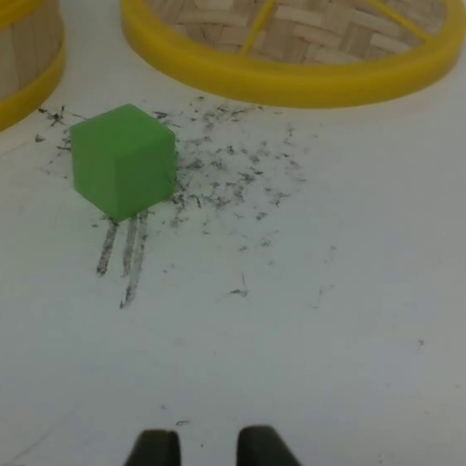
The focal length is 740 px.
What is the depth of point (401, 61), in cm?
41.8
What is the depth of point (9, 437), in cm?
24.9
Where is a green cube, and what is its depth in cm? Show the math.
Position in the image: (122, 142)
Edges: (74, 181), (175, 142)
Size in the image = √((175 - 74)² + (181 - 142)²) = 108 px
Physical size ≈ 5.0 cm
Distance = focal length · physical size / size in the image = 740 · 5.0 / 108 = 34.3 cm
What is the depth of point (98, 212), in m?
0.340
